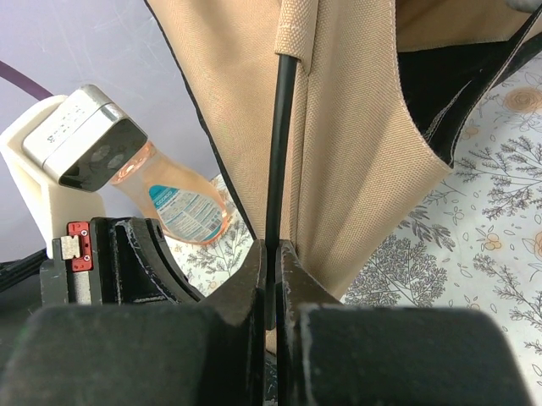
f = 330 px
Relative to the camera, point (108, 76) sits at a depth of 42.6 centimeters.
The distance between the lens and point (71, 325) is 3.2 centimeters.
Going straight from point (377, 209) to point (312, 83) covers 6.0 centimeters.
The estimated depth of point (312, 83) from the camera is 12.4 centimeters.
